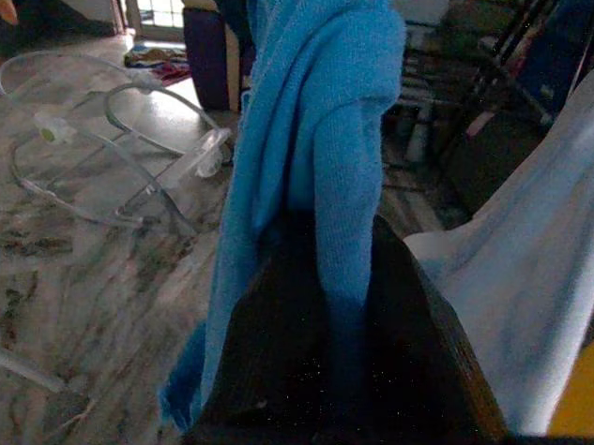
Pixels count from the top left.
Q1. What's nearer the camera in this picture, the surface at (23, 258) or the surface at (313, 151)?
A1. Closer: the surface at (313, 151)

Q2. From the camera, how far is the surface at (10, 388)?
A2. About 729 millimeters from the camera.

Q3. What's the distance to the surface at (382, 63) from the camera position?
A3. It's 70 millimeters away.

